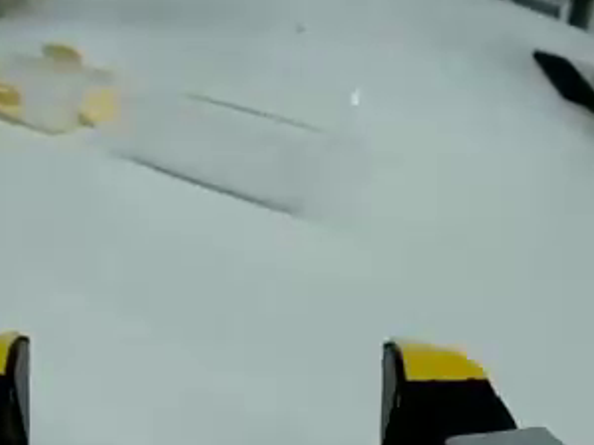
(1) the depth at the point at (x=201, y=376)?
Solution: From where the picture was taken, the point at (x=201, y=376) is about 8.2 in away.
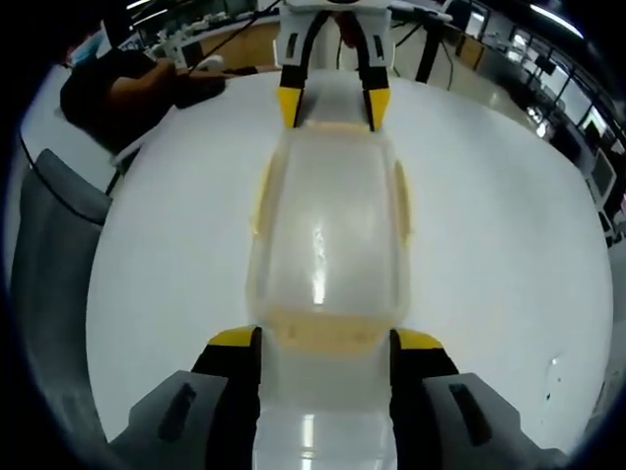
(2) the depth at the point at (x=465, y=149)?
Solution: From where the picture was taken, the point at (x=465, y=149) is about 7.4 in away.
